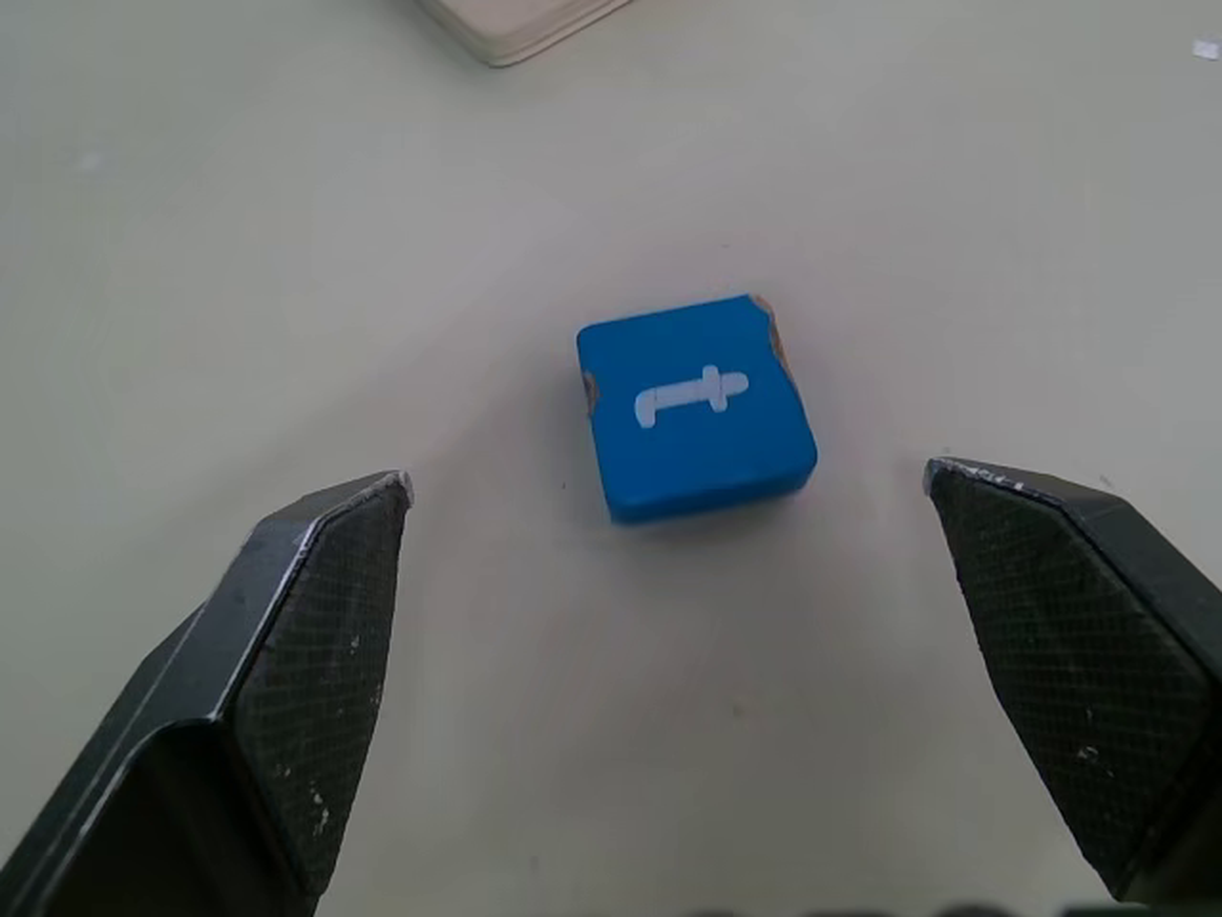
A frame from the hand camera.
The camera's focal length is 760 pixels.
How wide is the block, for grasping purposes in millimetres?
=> Around 29 mm
